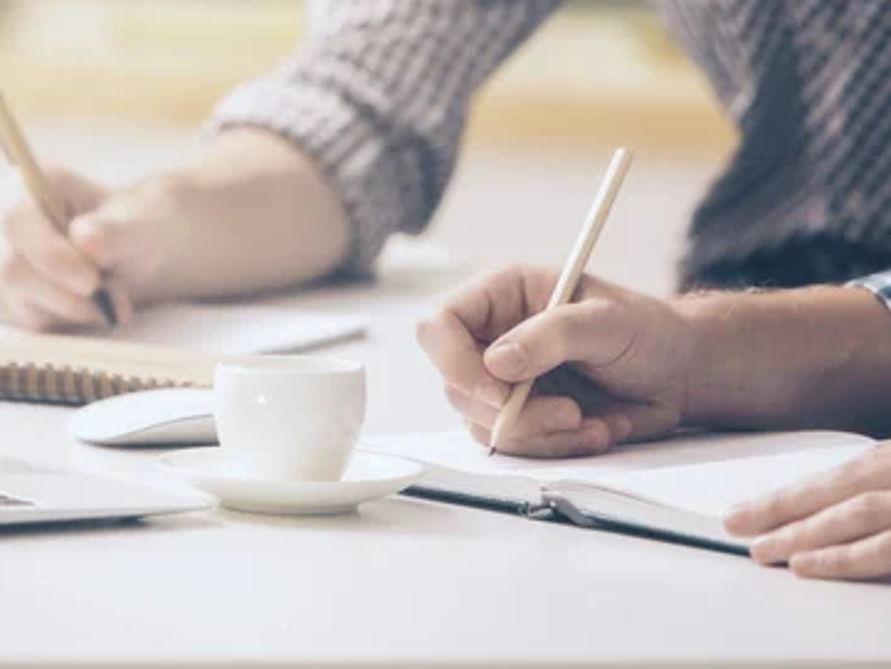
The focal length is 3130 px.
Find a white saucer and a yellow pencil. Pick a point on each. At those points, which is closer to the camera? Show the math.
White saucer: at (292, 492), depth ≈ 129.6 cm
Yellow pencil: at (571, 275), depth ≈ 144.2 cm
Compare the depths: 129.6 < 144.2
Closer to the camera: white saucer
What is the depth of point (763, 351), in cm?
148.0
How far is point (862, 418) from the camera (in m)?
1.50
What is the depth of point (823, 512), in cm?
126.6
